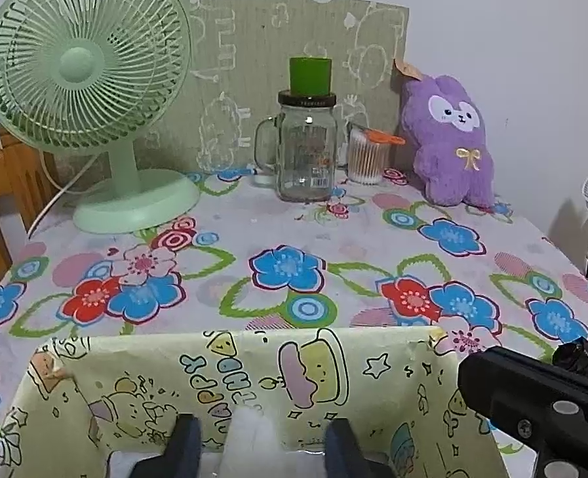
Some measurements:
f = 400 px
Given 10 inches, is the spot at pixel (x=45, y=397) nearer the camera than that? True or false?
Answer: true
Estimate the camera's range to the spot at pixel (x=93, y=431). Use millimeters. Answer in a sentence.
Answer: Relative to the camera, the spot at pixel (x=93, y=431) sits at a depth of 174 millimeters.
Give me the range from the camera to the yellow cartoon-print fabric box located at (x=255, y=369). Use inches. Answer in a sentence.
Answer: The distance from the camera to the yellow cartoon-print fabric box located at (x=255, y=369) is 6.8 inches.
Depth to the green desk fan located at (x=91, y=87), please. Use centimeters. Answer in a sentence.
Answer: Looking through the camera, the green desk fan located at (x=91, y=87) is about 32.8 centimeters away.
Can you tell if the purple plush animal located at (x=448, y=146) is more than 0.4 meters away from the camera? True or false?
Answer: true
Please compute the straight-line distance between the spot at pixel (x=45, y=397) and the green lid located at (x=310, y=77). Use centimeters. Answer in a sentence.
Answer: distance from the spot at pixel (x=45, y=397) to the green lid located at (x=310, y=77) is roughly 43.3 centimeters
